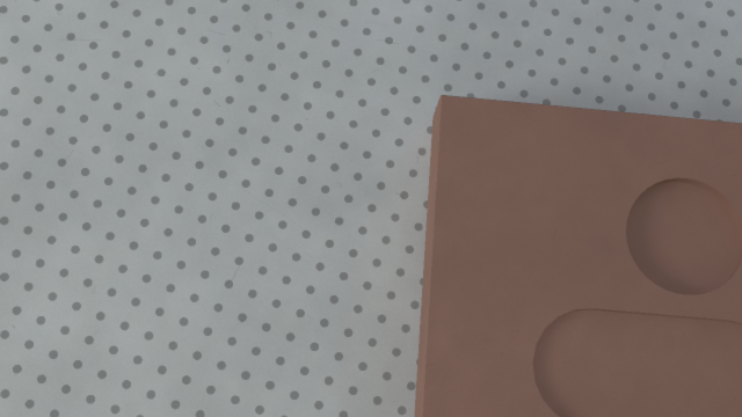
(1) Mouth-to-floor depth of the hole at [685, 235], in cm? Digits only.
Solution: 0.6
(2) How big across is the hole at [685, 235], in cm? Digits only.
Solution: 5.3
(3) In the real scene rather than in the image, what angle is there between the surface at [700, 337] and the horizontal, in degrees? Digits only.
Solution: 0
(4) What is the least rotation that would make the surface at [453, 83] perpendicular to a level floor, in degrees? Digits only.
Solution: 90
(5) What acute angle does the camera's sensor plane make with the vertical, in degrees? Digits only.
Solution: 74
